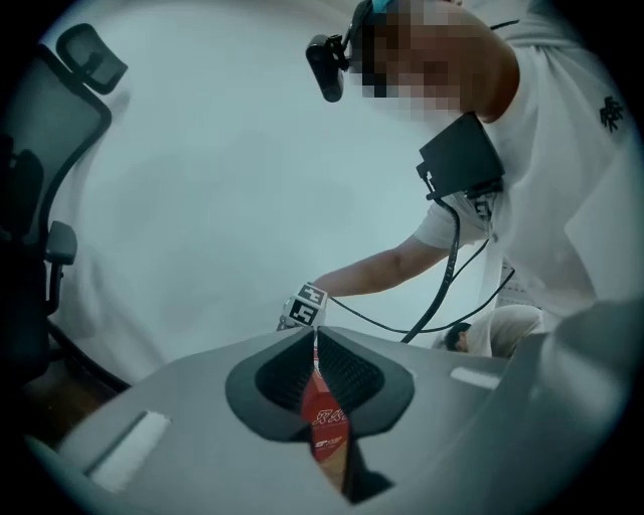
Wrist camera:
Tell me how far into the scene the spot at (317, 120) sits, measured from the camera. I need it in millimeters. 461
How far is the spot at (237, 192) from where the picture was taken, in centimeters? 37.5
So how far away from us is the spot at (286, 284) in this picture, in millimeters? 444
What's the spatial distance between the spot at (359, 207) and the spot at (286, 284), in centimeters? 38.0
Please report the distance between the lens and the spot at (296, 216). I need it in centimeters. 45.1
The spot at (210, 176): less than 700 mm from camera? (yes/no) Yes
